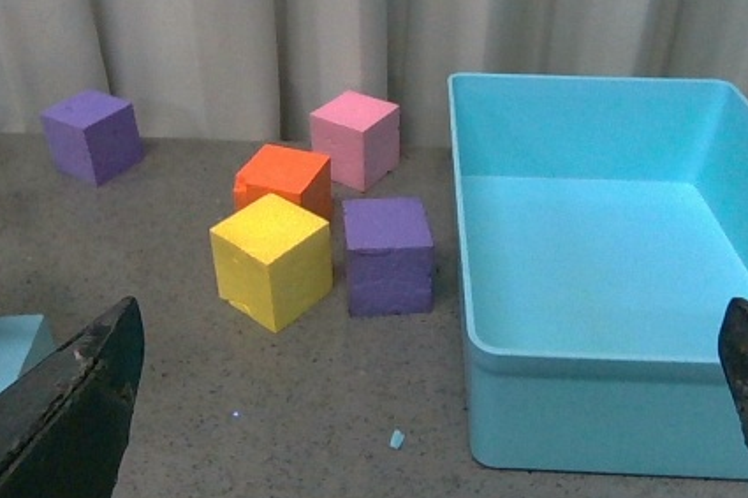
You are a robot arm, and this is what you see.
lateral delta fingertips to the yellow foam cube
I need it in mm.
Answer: left: 66
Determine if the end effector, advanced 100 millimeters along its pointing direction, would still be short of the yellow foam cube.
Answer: yes
